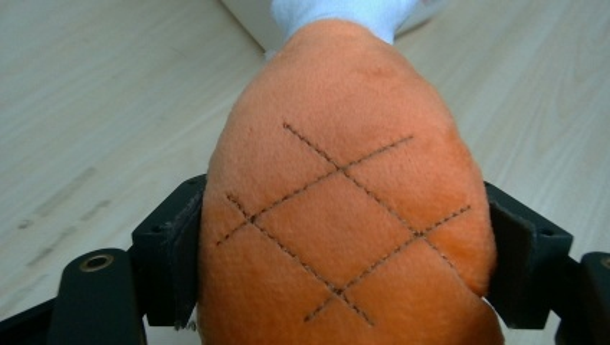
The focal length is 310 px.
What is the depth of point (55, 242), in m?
0.180
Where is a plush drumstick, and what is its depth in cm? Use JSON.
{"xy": [346, 209], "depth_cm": 6.2}
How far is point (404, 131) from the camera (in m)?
0.064
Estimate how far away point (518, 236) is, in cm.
6.6
